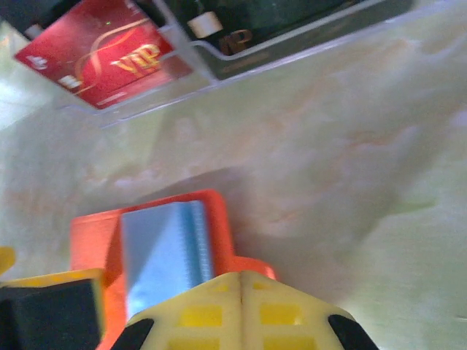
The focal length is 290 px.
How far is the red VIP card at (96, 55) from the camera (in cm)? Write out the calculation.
True size ≈ 5.5 cm
Opposite edges: (64, 15), (130, 97)
Apparent size = √((130 − 64)² + (97 − 15)²) = 105 px
Depth = focal length × true size ÷ apparent size = 290 × 5.5 ÷ 105 = 15.2 cm
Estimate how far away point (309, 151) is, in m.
0.120
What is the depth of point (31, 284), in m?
0.128
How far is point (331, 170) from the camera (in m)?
0.115
